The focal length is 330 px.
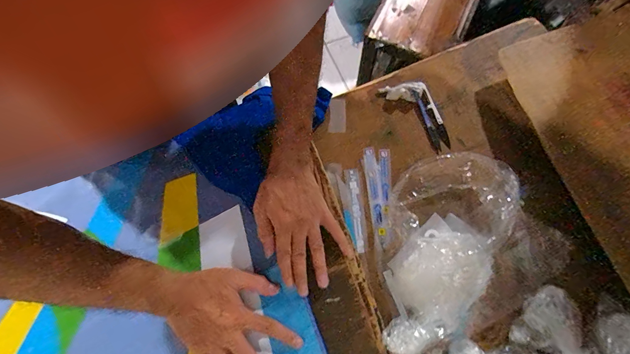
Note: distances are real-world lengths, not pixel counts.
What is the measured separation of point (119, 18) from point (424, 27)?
76.0 centimetres

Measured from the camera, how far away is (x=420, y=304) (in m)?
0.466

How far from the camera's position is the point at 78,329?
0.448 metres

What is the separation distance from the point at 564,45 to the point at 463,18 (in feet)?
1.466

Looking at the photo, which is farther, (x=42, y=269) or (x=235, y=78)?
(x=235, y=78)

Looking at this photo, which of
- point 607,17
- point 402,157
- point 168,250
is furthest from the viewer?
point 607,17

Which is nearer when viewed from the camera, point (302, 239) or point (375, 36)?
point (302, 239)

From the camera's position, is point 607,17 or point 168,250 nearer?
point 168,250

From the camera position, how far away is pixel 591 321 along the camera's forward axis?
42.7 cm

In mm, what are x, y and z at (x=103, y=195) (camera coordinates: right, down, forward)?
(-308, 28, 483)

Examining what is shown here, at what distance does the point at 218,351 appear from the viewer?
0.415 meters

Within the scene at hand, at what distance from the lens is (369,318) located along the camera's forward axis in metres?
0.452

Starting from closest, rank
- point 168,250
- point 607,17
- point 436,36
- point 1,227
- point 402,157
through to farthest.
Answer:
point 1,227, point 168,250, point 402,157, point 607,17, point 436,36

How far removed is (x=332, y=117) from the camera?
0.566 meters

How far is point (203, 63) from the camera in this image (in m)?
0.500

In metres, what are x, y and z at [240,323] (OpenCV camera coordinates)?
(-0.095, 0.187, 0.422)

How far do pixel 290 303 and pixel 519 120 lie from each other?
1.428ft

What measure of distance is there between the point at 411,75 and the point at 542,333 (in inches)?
17.46

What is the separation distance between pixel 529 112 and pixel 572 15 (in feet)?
2.748

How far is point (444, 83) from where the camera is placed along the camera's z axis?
1.891 feet

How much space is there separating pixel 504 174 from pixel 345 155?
0.236m

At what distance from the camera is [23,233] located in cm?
31.6

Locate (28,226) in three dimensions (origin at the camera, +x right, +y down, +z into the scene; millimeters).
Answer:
(-276, 48, 321)
